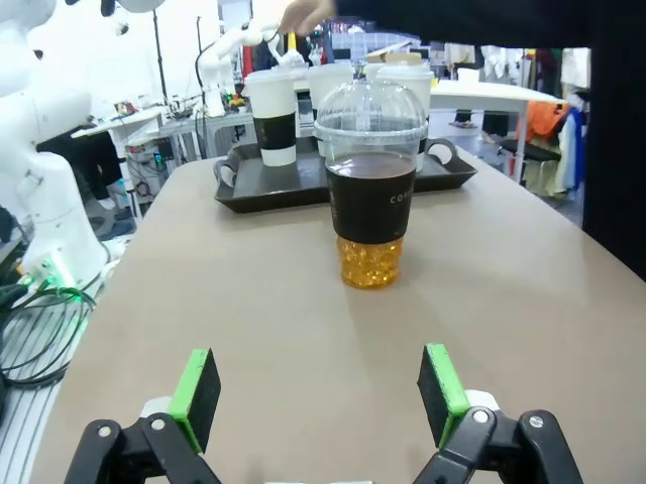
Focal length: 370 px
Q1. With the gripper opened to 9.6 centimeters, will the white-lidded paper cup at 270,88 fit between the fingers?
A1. Yep.

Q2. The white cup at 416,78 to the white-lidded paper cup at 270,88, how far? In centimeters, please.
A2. Approx. 24 centimeters.

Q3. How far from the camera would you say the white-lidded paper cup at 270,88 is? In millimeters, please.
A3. Approx. 564 millimeters.

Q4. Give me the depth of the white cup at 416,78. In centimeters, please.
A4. Approx. 48 centimeters.

